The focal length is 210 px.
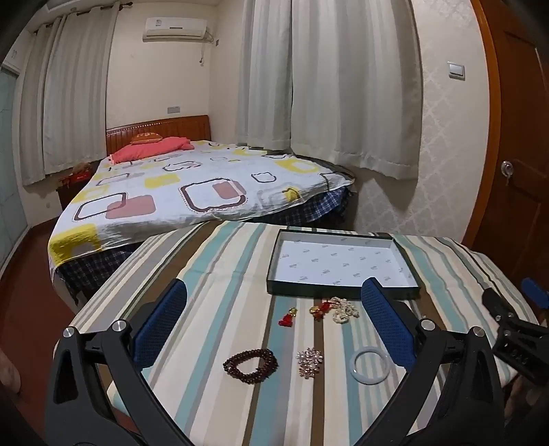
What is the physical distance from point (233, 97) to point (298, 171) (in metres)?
1.52

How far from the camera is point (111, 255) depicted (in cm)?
51.1

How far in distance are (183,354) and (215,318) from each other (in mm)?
91

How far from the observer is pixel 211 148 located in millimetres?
1984

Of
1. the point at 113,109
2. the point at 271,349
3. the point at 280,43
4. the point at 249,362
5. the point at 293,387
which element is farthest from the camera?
the point at 113,109

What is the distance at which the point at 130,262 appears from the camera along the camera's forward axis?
451mm

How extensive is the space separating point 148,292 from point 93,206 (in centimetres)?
54.2

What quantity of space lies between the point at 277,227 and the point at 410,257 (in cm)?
41.7

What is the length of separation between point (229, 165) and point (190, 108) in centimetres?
184.0

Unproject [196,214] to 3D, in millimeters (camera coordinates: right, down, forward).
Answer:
(-269, -22, 694)

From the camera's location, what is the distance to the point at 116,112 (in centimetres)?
171.2

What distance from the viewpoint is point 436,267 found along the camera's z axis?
1.480 ft

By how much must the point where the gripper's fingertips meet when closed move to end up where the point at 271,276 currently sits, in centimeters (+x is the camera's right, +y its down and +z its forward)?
(-0.5, 8.2, 31.3)

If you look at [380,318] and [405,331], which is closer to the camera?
[405,331]

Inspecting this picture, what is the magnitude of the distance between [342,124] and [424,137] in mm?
439

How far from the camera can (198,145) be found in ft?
7.18

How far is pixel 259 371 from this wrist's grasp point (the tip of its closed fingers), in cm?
21.3

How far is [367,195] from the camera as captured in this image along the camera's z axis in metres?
1.14

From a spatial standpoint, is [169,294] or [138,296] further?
[138,296]

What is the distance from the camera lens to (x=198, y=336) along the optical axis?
0.30m

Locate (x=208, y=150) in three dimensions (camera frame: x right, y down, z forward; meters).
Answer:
(-0.607, -0.655, 1.815)

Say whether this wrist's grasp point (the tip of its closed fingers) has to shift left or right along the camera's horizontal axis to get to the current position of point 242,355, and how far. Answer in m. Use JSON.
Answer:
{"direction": "left", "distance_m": 0.048}

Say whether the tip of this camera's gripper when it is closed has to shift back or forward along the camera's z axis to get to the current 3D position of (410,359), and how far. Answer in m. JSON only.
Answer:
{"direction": "back", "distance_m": 0.075}

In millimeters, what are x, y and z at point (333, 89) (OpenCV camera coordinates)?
(317, -708, 941)

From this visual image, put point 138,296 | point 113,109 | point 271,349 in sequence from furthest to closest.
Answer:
1. point 113,109
2. point 138,296
3. point 271,349

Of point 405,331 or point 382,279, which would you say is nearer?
point 405,331

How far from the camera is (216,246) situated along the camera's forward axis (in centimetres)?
54.5
